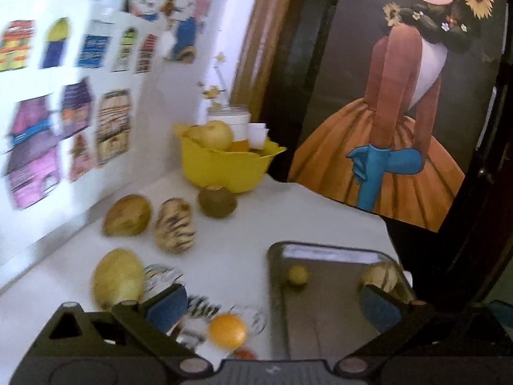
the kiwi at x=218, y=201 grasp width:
0.062 m
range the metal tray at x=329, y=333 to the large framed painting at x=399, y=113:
0.705 m
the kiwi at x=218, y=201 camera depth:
0.409 m
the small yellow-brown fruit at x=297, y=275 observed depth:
0.325 m
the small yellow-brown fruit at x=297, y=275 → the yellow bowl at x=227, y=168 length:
0.224 m
